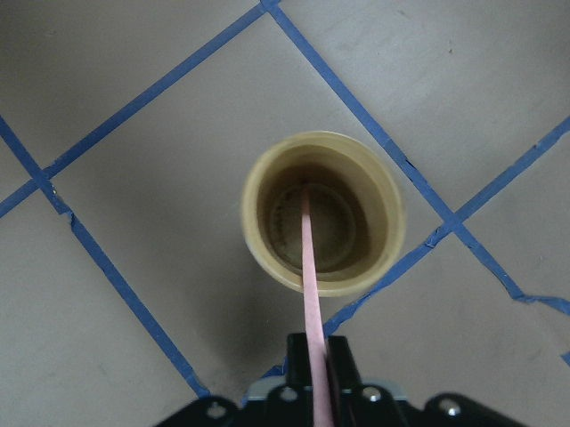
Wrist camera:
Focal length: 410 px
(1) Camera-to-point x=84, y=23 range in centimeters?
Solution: 34.8cm
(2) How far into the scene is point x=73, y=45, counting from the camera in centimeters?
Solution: 34.6cm
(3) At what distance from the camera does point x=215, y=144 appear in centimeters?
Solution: 33.8cm
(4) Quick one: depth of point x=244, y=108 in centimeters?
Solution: 34.1cm
